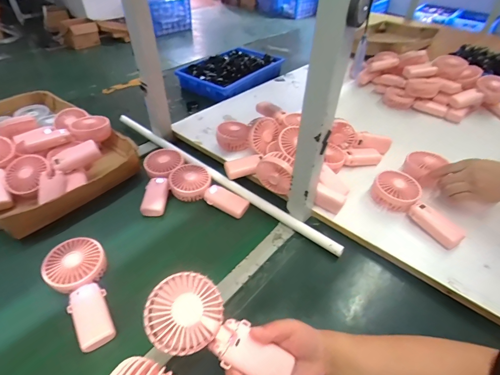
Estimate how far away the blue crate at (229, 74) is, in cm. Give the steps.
Opposite edges: (189, 91), (278, 57)
Real span ≈ 34.3 cm
Apparent span = sqrt((278 - 189)^2 + (91 - 57)^2) = 95 px
Focal length ≈ 290 px
Depth = focal length * real span / apparent span = 290 * 34.3 / 95 = 104.7 cm
